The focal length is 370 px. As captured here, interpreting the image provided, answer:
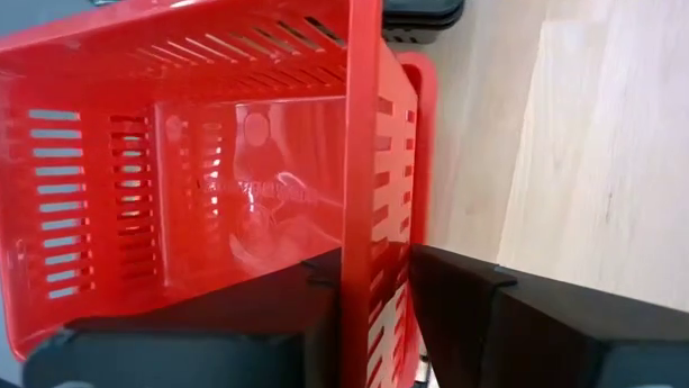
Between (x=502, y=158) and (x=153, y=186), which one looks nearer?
(x=153, y=186)

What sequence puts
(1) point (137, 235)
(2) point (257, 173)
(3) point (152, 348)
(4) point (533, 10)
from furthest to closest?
1. (4) point (533, 10)
2. (1) point (137, 235)
3. (2) point (257, 173)
4. (3) point (152, 348)

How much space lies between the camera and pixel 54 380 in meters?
0.039

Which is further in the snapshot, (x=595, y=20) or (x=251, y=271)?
(x=595, y=20)

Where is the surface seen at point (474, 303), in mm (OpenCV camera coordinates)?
(25, 21, 69)

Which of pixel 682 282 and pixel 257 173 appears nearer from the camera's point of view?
pixel 257 173

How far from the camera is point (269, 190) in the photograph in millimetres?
225

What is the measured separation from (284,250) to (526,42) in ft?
0.826

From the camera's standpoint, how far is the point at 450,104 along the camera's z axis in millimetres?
311

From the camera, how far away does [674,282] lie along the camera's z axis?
25.8 centimetres

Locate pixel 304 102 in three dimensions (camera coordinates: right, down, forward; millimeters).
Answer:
(-23, -52, 211)

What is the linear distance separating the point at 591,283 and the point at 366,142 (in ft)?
0.946

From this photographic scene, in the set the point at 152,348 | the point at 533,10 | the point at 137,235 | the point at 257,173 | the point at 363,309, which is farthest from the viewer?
the point at 533,10

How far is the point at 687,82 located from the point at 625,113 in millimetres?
42

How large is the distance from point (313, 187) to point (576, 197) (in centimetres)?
21.1

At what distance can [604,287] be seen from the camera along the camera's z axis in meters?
0.273

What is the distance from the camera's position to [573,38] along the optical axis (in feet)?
0.918

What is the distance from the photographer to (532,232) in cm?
28.9

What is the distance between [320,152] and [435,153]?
14.1cm

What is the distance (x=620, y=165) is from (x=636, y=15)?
0.113 meters

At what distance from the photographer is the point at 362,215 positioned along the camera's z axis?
0.240 ft

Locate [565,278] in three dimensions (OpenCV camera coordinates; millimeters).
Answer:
(176, 67, 281)

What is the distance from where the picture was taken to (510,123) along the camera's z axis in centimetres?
29.5
